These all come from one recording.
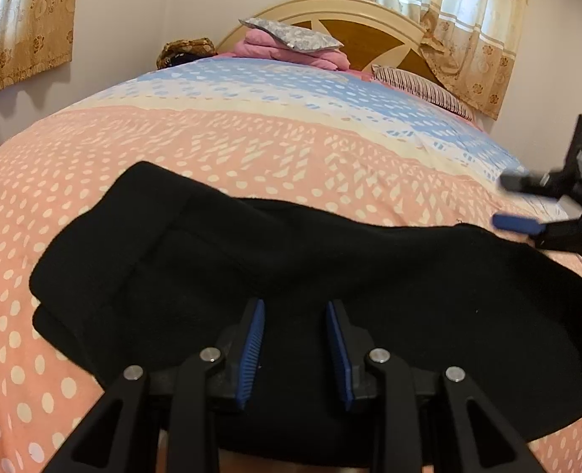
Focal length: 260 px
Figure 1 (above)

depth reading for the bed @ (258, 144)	246 mm
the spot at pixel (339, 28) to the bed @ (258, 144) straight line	1517 mm
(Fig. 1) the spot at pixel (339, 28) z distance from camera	1157 mm
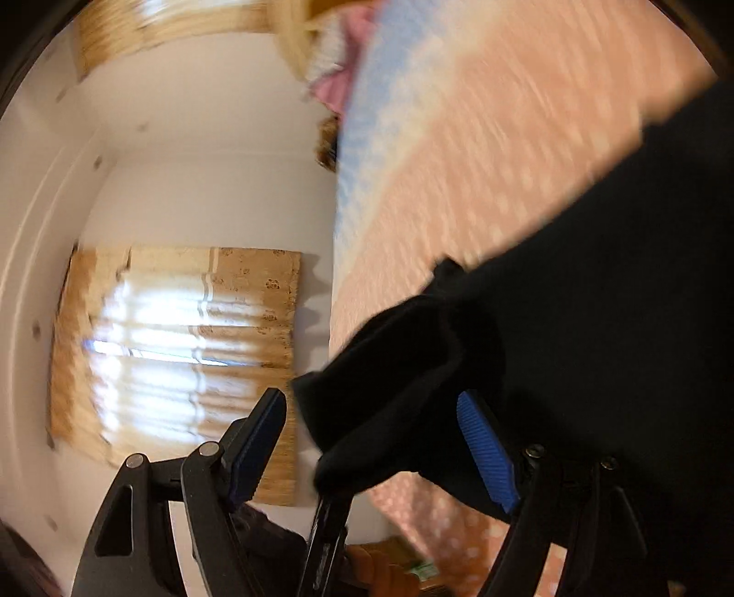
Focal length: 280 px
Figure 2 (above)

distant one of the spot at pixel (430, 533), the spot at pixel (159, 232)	the spot at pixel (159, 232)
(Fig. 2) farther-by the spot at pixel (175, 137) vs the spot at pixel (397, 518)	1210 mm
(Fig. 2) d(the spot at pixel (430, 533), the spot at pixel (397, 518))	75 mm
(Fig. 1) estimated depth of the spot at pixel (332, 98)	463 mm
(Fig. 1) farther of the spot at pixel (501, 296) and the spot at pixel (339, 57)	the spot at pixel (339, 57)
